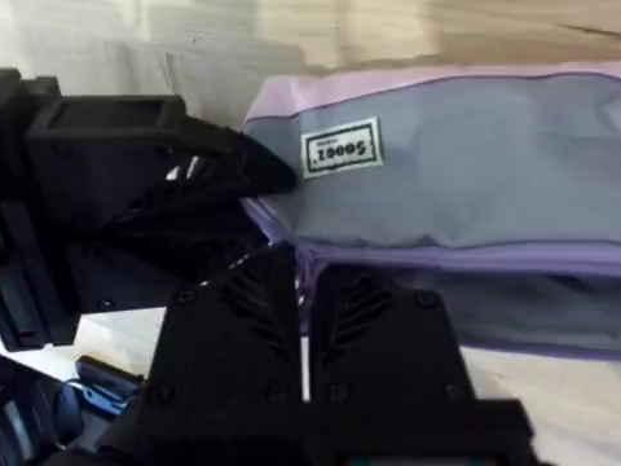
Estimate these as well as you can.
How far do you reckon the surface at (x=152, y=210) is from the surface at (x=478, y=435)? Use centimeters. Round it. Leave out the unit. 15
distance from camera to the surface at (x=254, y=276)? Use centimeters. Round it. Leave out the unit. 16
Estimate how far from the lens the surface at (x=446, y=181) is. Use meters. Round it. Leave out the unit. 0.18
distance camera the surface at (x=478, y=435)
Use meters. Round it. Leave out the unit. 0.10
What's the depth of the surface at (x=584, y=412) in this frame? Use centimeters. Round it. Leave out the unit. 30
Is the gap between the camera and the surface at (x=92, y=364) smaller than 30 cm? No
